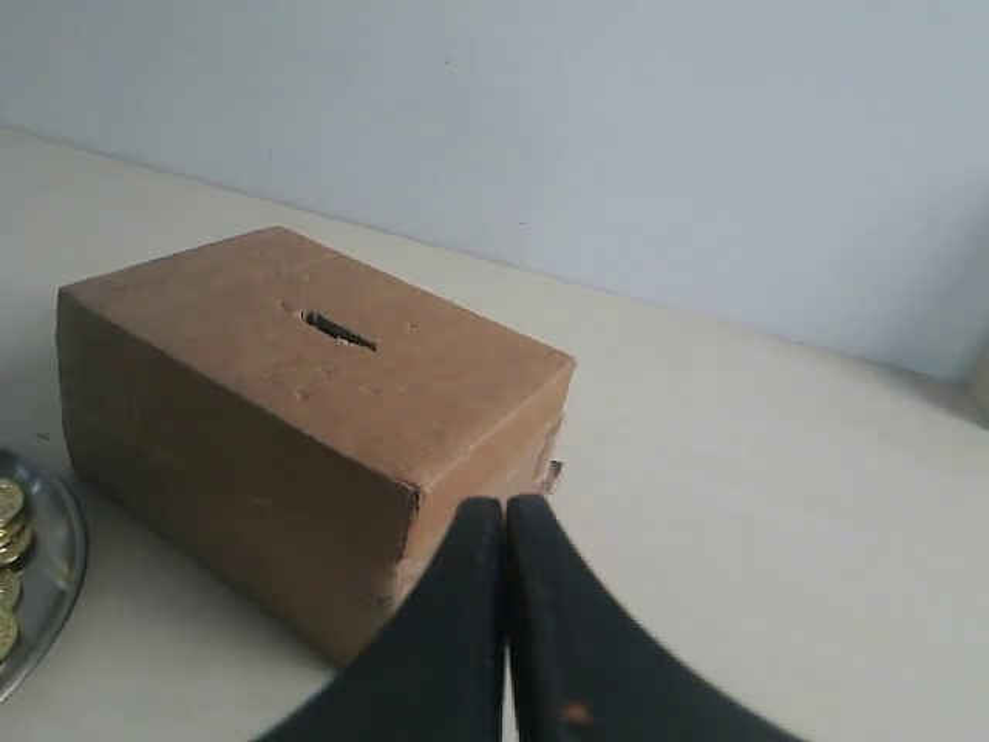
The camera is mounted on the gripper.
Input: What move do the gripper fingers need, in their own frame, to reach the silver plate at (x=53, y=572)? Use a full sentence.
Output: My fingers reach the silver plate at (x=53, y=572) once I move 7 in left, 5 in down and 7 in forward.
Input: Estimate how much forward motion is left before the fingertips draw even with the box at (x=294, y=410). Use a full sentence.
Output: The approach-axis offset between the TCP and the box at (x=294, y=410) is 6 in.
Input: Need to know: does aligning with the box at (x=294, y=410) require a leftward move of the jaws? Yes or no?
Output: yes
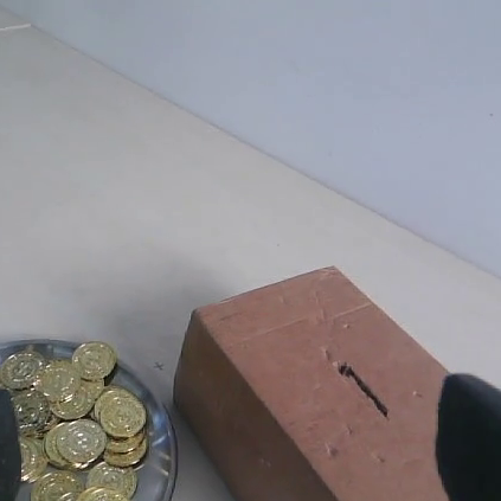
Input: Estimate how much forward motion is left before the fingertips draw even with the box at (x=306, y=393). Use a full sentence.
Output: The approach-axis offset between the TCP and the box at (x=306, y=393) is 8 in.
Input: Need to know: does aligning with the box at (x=306, y=393) require a leftward move of the jaws? Yes or no?
Output: no
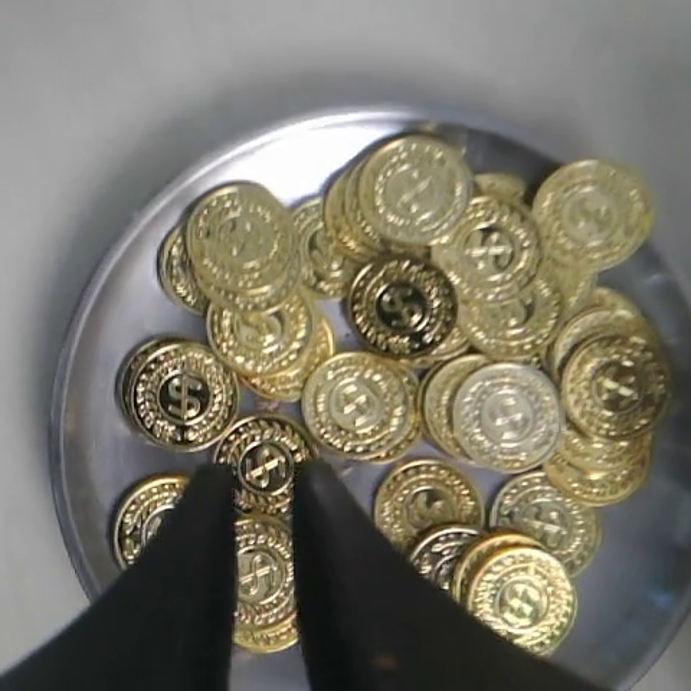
Input: Estimate how much forward motion is left before the fingertips draw even with the silver plate at (x=639, y=586). Use a full sentence.
Output: The approach-axis offset between the TCP and the silver plate at (x=639, y=586) is 3 in.
Input: Need to know: does aligning with the silver plate at (x=639, y=586) require a leftward move of the jaws? Yes or no?
Output: no
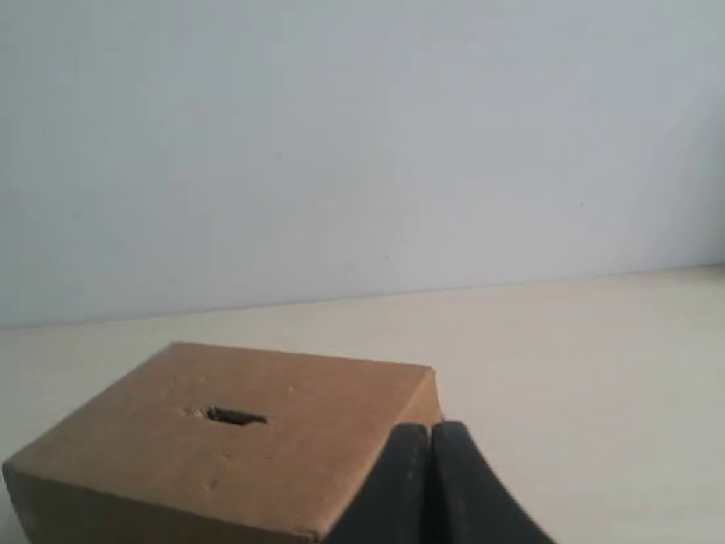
Input: Estimate how much forward motion is left before the fingertips draw even with the box at (x=179, y=494). Use a full sentence.
Output: The approach-axis offset between the TCP and the box at (x=179, y=494) is 6 in.
Input: Need to know: does aligning with the box at (x=179, y=494) require a leftward move of the jaws? Yes or no?
Output: yes
